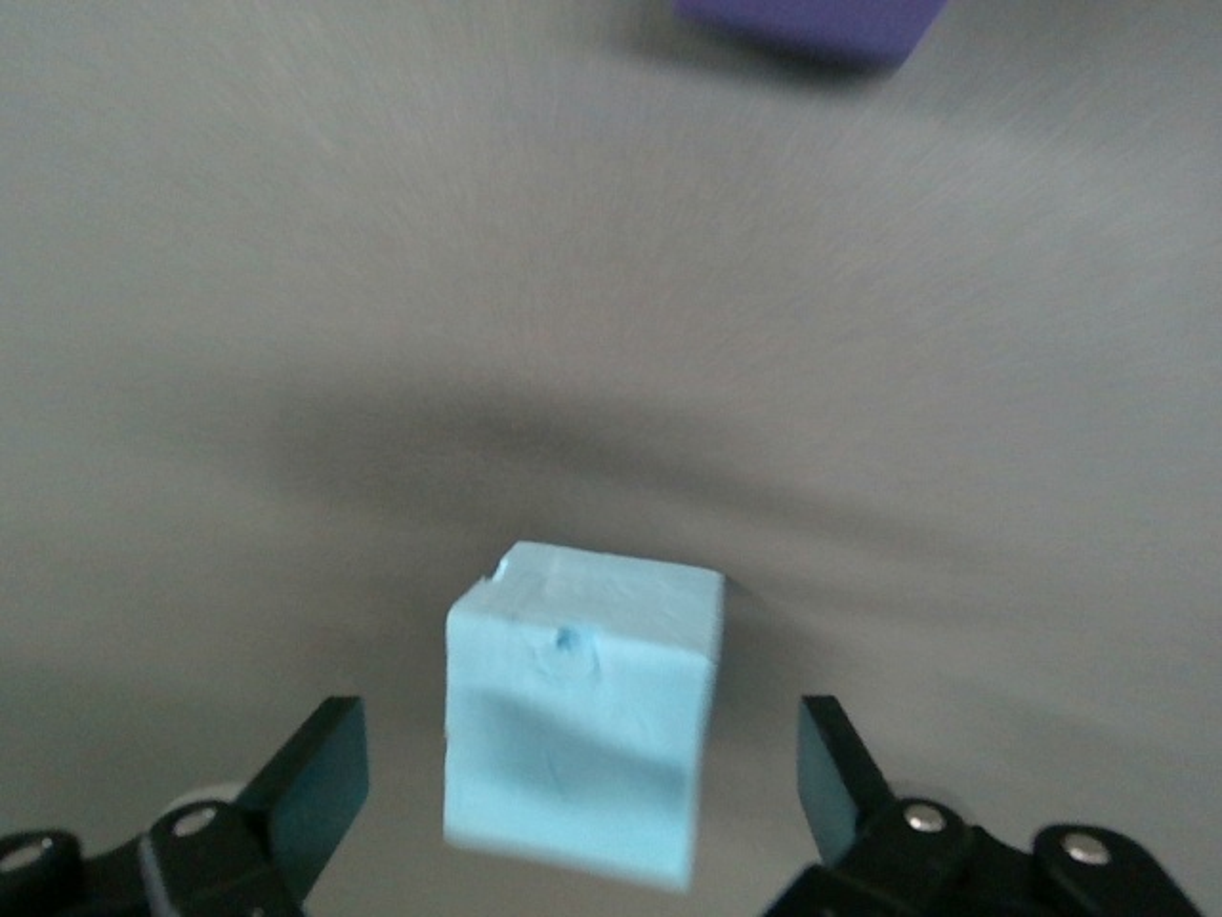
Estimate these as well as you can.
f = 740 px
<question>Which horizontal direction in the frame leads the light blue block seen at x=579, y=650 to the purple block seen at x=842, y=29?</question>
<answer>Right</answer>
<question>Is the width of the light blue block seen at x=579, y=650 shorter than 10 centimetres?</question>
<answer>Yep</answer>
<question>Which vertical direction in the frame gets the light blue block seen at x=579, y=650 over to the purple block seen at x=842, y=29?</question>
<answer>Up</answer>
